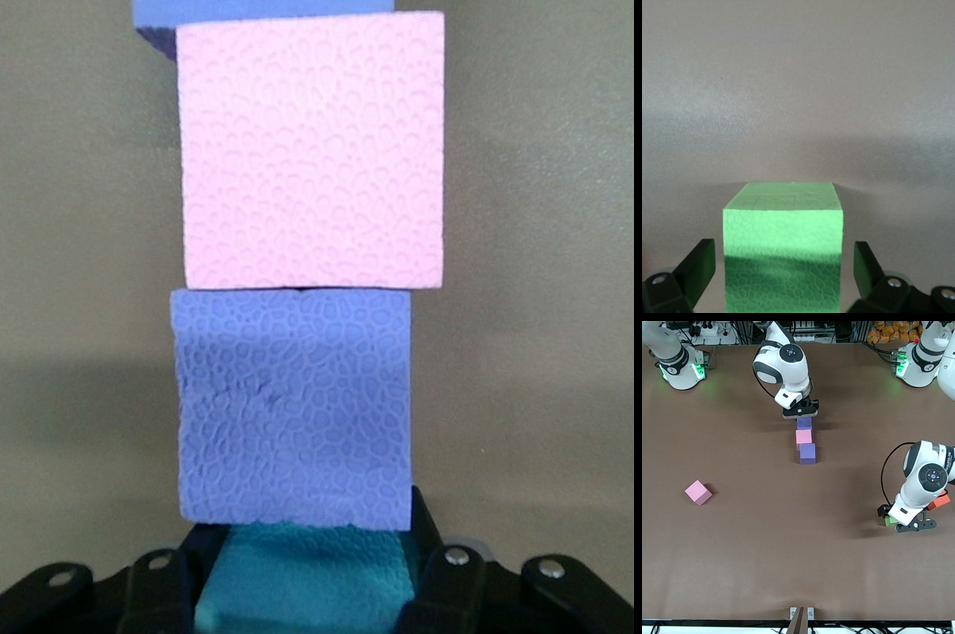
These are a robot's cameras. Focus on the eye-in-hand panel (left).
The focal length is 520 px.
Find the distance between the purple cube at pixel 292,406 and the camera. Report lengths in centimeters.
Approx. 12.5 centimeters.
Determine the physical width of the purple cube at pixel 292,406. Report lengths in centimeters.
Approx. 5.7 centimeters.
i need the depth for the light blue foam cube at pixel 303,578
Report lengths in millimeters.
Approx. 123 millimeters.
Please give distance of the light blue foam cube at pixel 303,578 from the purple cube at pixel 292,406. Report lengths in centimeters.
Approx. 4.2 centimeters.
